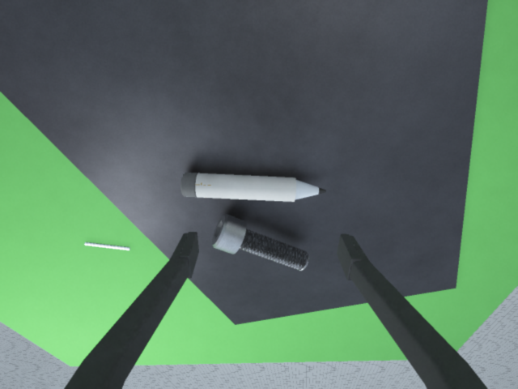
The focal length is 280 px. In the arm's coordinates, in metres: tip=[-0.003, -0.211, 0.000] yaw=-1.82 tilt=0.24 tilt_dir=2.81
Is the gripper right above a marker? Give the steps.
Marker: at (246, 187)
Spot straight below the gripper: (268, 199)
Gap right in the picture: about -0.017 m
Gap up in the picture: about 0.010 m
Picture right, in the arm's axes = (cos(yaw), sin(yaw)) = (cos(-1.82), sin(-1.82)) = (-0.247, -0.969)
Picture up, in the arm's axes = (-sin(yaw), cos(yaw)) = (0.969, -0.247)
Move = gap right * picture right + gap up * picture up = -0.017 * (-0.247, -0.969) + 0.010 * (0.969, -0.247) = (0.014, 0.014) m
New position = tip + move = (-0.003, -0.211) + (0.014, 0.014) = (0.011, -0.197) m
Length of the move = sqrt(0.014^2 + 0.014^2) = 0.01980 m
Lined up (within 0.02 m)? 0.01980 < 0.02, so yes
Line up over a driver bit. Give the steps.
Driver bit: at (107, 245)
Spot straight below the gripper: (268, 199)
Gap right in the picture: about -0.160 m
Gap up in the picture: about -0.085 m
Picture right, in the arm's axes = (cos(yaw), sin(yaw)) = (cos(-1.82), sin(-1.82)) = (-0.247, -0.969)
Picture up, in the arm's axes = (-sin(yaw), cos(yaw)) = (0.969, -0.247)
Move = gap right * picture right + gap up * picture up = -0.160 * (-0.247, -0.969) + (-0.085) * (0.969, -0.247) = (-0.043, 0.176) m
New position = tip + move = (-0.003, -0.211) + (-0.043, 0.176) = (-0.046, -0.035) m
Length of the move = sqrt((-0.043)^2 + 0.176^2) = 0.181 m
Already lined up (within 0.02 m)? 0.181 >= 0.02, so no
